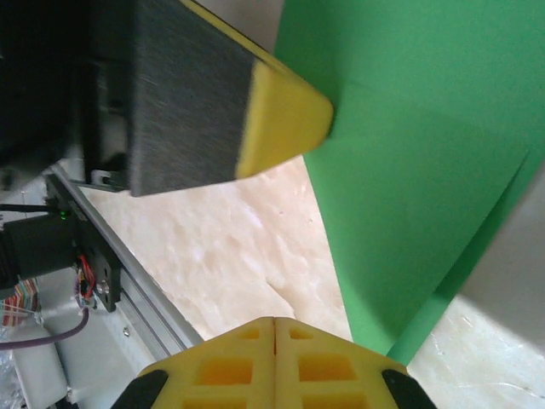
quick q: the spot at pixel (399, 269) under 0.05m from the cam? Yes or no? no
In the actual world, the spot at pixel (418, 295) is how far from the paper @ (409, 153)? 0.047m
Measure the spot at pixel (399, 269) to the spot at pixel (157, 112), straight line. 0.092m
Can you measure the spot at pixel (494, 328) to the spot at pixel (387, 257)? 0.036m
